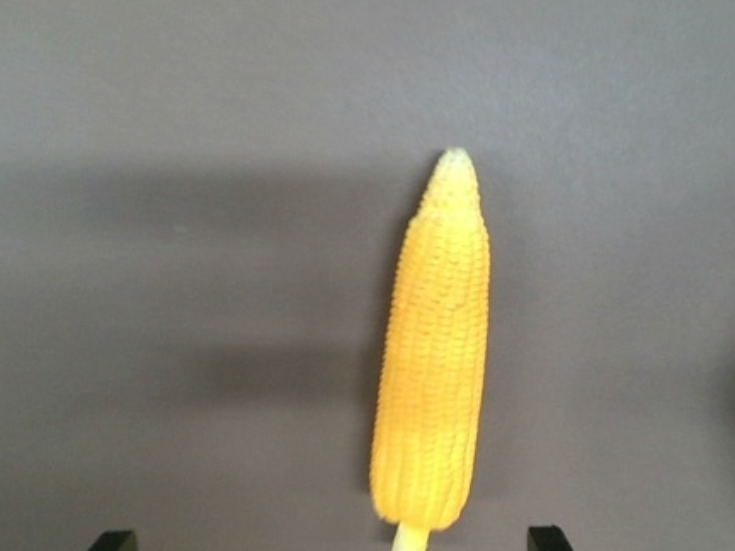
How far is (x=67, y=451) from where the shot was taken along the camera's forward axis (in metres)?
0.341

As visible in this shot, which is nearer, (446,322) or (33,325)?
(446,322)

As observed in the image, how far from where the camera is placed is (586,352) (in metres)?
0.325

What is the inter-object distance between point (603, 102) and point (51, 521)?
352 mm

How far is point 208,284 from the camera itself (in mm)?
325

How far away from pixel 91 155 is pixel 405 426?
193mm

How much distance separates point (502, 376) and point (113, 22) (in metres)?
0.248

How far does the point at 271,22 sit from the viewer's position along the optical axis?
0.300 meters

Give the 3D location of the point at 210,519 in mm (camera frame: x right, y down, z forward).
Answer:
(-84, 130, 346)

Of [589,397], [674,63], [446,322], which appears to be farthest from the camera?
[589,397]

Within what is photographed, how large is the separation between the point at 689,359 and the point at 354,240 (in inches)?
6.97

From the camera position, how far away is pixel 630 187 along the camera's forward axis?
0.309 m

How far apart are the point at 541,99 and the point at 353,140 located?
89 mm

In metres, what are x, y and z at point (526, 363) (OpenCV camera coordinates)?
(0.080, 0.044, 0.327)

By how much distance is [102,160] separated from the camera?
1.028 feet

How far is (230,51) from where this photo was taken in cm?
30.3

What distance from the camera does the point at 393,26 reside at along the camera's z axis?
29.8cm

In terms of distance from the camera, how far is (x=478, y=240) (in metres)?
0.278

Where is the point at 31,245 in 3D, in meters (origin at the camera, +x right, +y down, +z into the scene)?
(-0.163, -0.014, 0.322)

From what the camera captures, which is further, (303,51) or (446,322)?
(303,51)

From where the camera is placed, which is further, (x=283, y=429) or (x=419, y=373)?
(x=283, y=429)

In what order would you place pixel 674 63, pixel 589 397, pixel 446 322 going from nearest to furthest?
1. pixel 446 322
2. pixel 674 63
3. pixel 589 397

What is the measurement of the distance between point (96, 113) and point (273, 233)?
0.323ft
